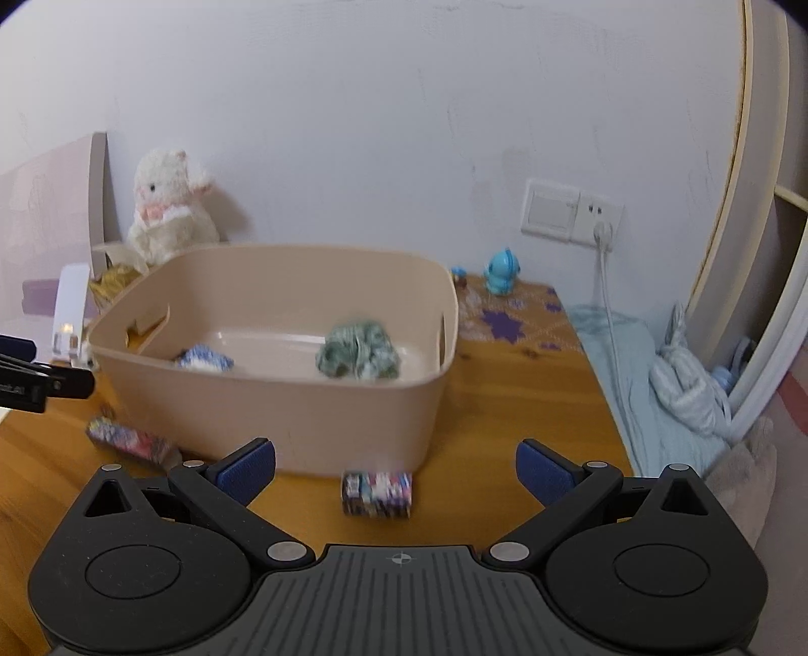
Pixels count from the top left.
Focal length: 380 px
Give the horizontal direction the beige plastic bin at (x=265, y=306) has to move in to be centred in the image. Right
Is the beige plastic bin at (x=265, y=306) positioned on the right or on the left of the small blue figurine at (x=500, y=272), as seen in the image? Left
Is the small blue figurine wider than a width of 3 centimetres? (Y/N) Y
